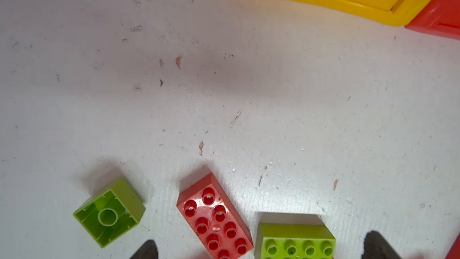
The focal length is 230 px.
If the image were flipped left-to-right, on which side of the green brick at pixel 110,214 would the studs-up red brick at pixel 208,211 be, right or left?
Left.
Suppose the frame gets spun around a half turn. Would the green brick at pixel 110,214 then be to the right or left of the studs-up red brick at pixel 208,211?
Right.
